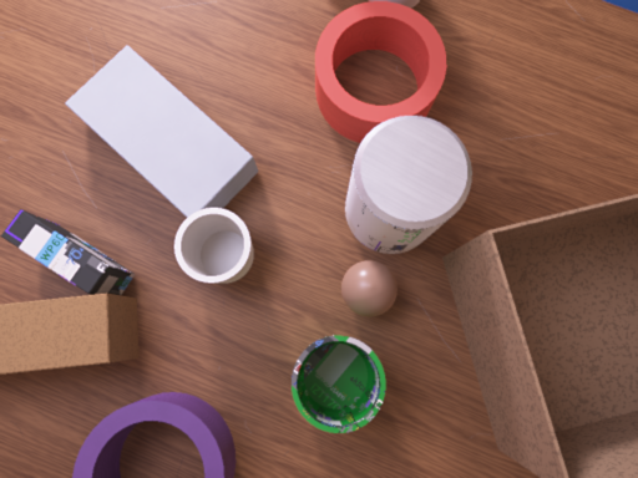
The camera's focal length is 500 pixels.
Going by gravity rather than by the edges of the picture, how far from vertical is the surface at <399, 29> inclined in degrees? 0 degrees.
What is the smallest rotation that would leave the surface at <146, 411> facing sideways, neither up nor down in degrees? 90 degrees.
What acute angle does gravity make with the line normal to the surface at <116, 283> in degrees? 90 degrees.
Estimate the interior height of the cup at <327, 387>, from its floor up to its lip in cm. 5.9 centimeters.
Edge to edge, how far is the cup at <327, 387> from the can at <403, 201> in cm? 7.2 centimeters.
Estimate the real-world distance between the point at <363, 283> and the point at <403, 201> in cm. 8.3 centimeters.
